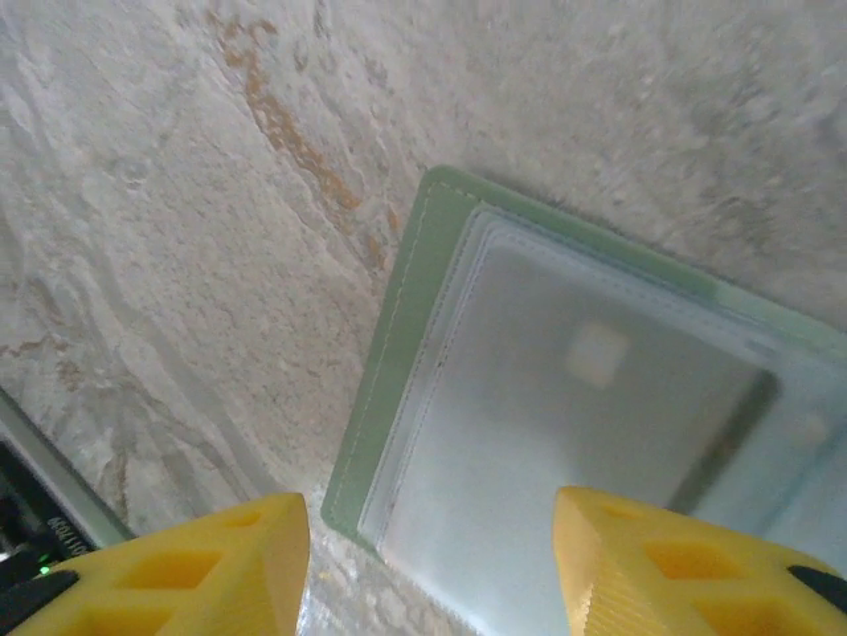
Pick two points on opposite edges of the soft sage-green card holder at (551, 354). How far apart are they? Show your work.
Physical span ≈ 9.0 cm
Edge pixels: (370, 355), (768, 528)
Apparent span = √((768 − 370)² + (528 − 355)²) = 434 px
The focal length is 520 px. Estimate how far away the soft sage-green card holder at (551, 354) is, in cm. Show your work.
Distance from the camera = focal length × physical span ÷ apparent span = 520 × 9.0 ÷ 434 = 10.8 cm
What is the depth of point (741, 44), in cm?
8.0
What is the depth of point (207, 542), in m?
0.07
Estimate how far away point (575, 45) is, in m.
0.09
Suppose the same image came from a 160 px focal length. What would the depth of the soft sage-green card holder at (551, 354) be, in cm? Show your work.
Distance from the camera = focal length × physical span ÷ apparent span = 160 × 9.0 ÷ 434 = 3.3 cm
